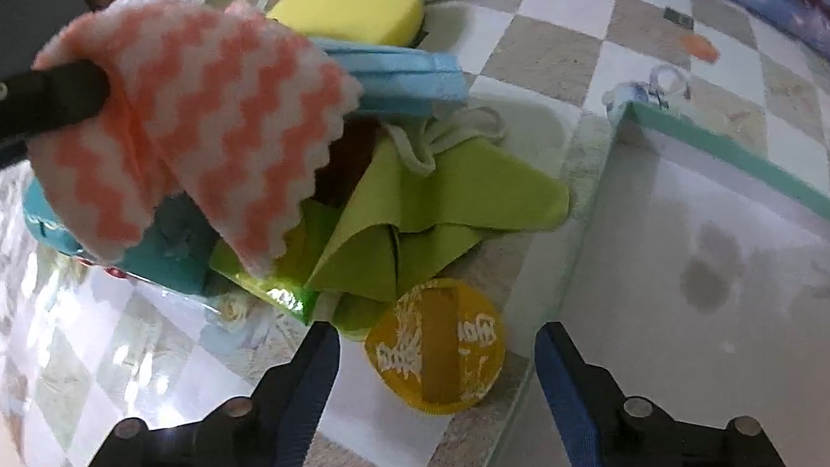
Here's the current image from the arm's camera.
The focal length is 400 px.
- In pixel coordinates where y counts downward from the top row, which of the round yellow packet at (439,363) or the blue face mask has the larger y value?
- The round yellow packet.
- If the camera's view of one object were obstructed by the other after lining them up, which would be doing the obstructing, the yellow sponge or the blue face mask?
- The blue face mask.
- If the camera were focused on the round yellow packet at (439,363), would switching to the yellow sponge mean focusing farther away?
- Yes.
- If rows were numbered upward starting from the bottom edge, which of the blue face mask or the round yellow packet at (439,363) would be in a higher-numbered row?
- The blue face mask.
